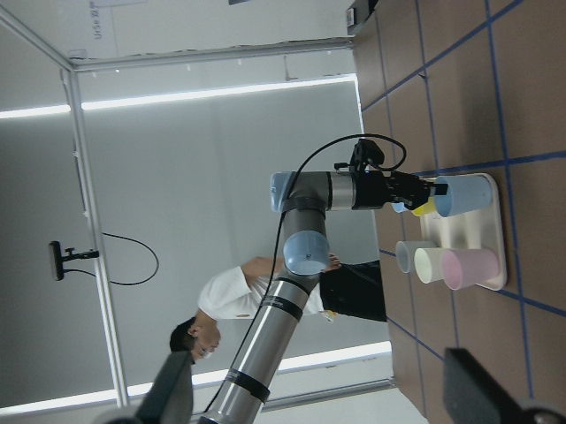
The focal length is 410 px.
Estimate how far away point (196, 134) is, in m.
2.397
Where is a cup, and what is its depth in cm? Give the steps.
Position in the image: (469, 193)
Endpoints: (434, 197), (490, 194)
Span in the image = sqrt((490 - 434)^2 + (197 - 194)^2) = 56 px
Real span: about 9.8 cm
Distance from the camera = focal length * real span / span in the image = 410 * 9.8 / 56 = 71.8 cm
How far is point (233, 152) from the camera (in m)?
2.417
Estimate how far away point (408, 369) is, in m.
1.307
